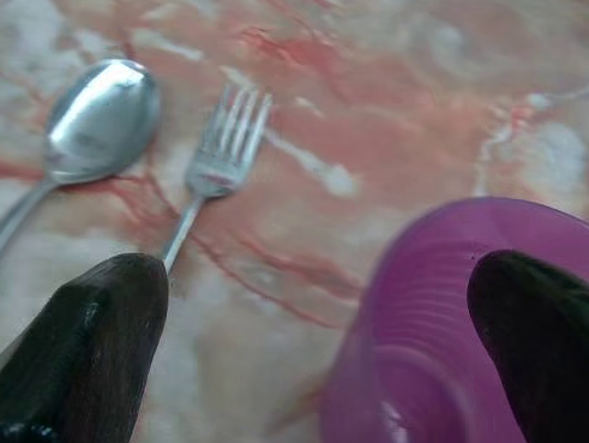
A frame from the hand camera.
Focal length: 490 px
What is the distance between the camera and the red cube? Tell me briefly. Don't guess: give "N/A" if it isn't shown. N/A
Which is nearer to the camera, would you say: the spot at (542, 127) or the silver metal spoon? Answer in a sentence. Don't guess: give "N/A" if it isn't shown. Of the silver metal spoon and the spot at (542, 127), the one nearer the lens is the silver metal spoon.
Locate a silver metal fork with one point. Don't guess: give "N/A" if it isn't shown. (221, 168)
Report the point-to-point distance between the spot at (311, 249) and the spot at (276, 179). Answer in a sentence. Measured point to point, the spot at (311, 249) and the spot at (276, 179) are 36 millimeters apart.
So how far is the spot at (328, 317) from the spot at (510, 342)? Answer in a sentence. From the spot at (328, 317) to the spot at (510, 342) it is 95 millimeters.
